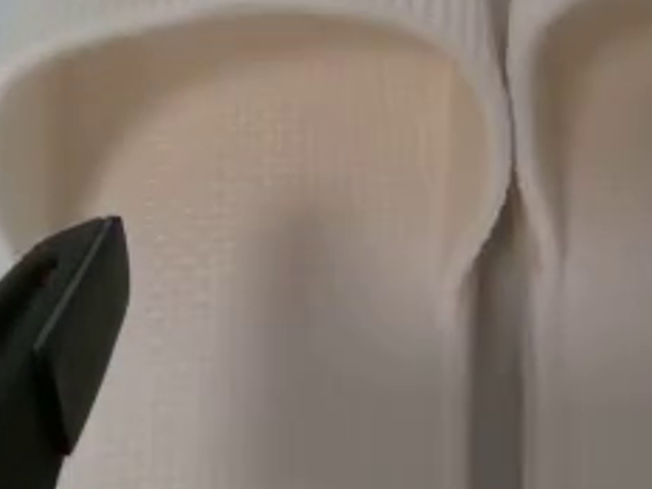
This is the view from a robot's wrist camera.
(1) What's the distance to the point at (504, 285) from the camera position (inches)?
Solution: ~6.5 in
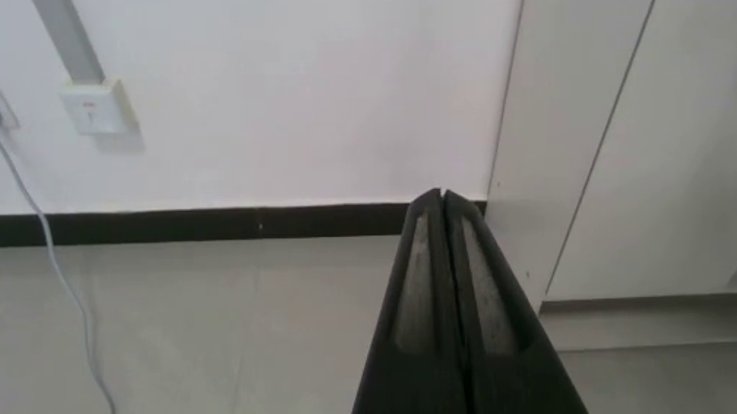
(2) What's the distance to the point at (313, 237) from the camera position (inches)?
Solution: ~26.2 in
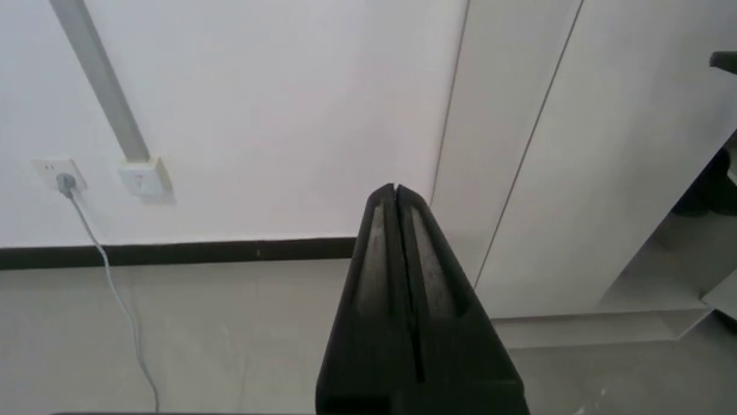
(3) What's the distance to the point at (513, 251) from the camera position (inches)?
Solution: ~18.0 in
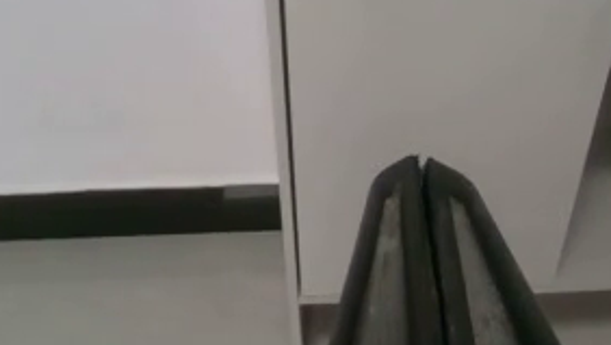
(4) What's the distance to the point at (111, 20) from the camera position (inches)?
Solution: ~24.5 in
